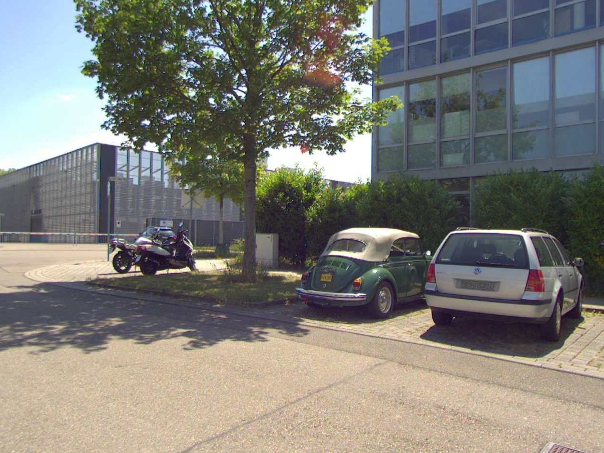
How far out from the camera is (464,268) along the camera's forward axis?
6.50m

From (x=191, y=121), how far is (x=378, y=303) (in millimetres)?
6101

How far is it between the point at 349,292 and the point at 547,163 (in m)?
8.10

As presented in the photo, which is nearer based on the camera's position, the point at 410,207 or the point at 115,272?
the point at 115,272

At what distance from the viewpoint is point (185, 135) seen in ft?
43.2

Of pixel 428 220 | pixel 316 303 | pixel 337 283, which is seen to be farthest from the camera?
pixel 428 220

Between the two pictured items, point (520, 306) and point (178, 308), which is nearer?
point (520, 306)

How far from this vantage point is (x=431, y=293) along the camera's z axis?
6755mm

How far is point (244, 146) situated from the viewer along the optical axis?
38.1 feet

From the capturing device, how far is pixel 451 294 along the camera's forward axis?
650 cm

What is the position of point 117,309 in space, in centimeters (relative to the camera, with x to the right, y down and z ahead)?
(-300, 130, 760)

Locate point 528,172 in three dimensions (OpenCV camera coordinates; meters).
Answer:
(6.12, -1.39, 13.17)

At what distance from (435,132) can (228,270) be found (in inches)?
387

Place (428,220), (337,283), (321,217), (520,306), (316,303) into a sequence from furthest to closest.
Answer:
(321,217) → (428,220) → (316,303) → (337,283) → (520,306)

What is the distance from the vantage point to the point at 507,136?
1595cm

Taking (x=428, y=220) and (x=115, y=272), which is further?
(x=428, y=220)

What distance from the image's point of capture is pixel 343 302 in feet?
28.4

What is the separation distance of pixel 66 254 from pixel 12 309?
41.3ft

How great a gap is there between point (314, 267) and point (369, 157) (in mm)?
11452

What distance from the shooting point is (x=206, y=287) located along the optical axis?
9.06 m

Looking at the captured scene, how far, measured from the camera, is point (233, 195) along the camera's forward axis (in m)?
22.9

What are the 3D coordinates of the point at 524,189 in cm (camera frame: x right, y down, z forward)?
(569, -92, 1247)

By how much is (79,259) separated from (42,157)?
4337 centimetres
